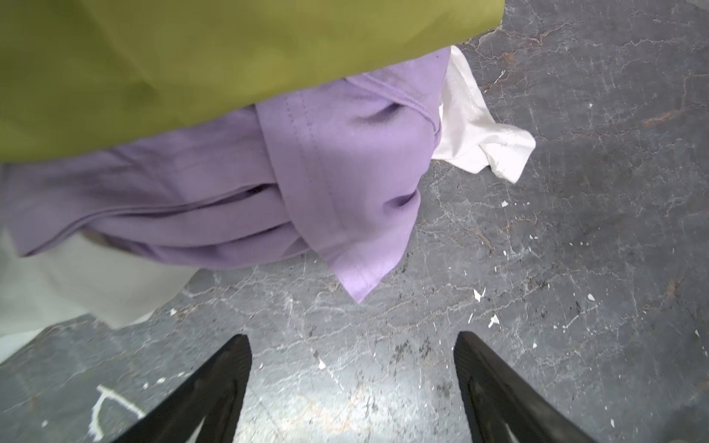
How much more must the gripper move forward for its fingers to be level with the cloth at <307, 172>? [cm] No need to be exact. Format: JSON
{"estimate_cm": 4}
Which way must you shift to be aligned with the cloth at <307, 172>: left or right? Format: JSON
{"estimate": "left"}
